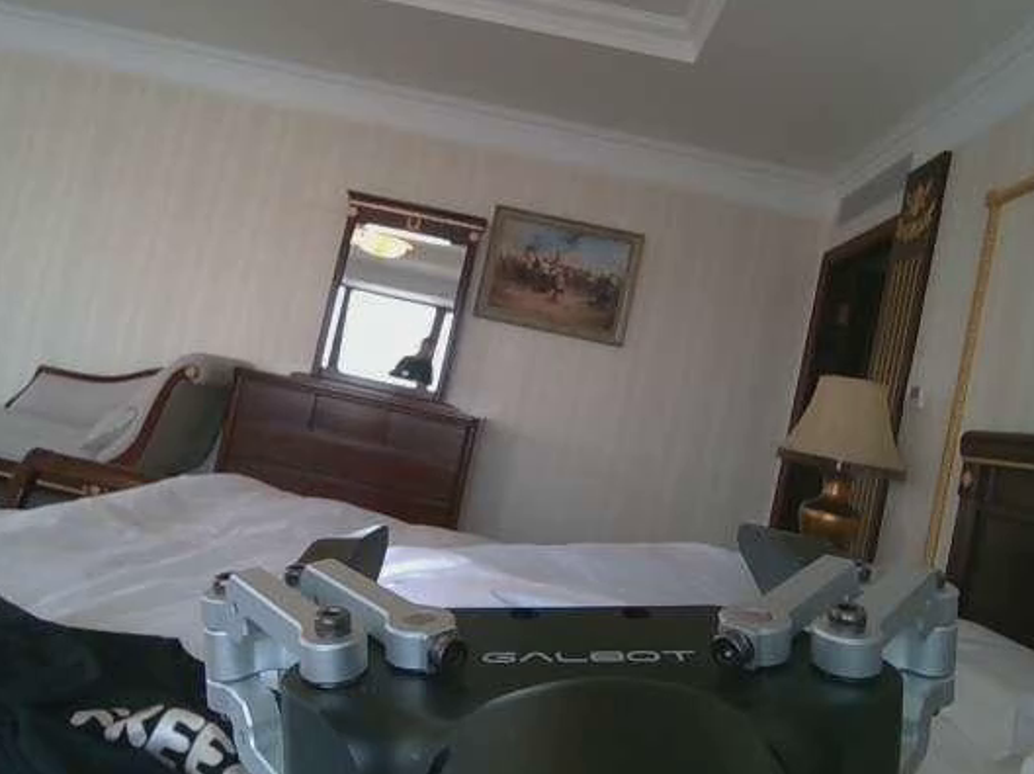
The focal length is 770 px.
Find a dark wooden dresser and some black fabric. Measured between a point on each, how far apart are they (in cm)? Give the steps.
Dark wooden dresser: at (384, 452), depth ≈ 340.6 cm
Black fabric: at (96, 724), depth ≈ 62.7 cm
Difference across the image ≈ 28.0 cm
Depth difference = 340.6 - 62.7 = 277.9 cm
Distance = sqrt(difference across the image^2 + depth difference^2) = sqrt(28.0^2 + 277.9^2) = 279.3 cm
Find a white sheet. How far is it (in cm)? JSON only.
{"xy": [126, 559], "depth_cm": 115.7}
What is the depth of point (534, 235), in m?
3.901
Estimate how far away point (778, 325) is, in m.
3.888
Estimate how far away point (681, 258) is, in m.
3.905
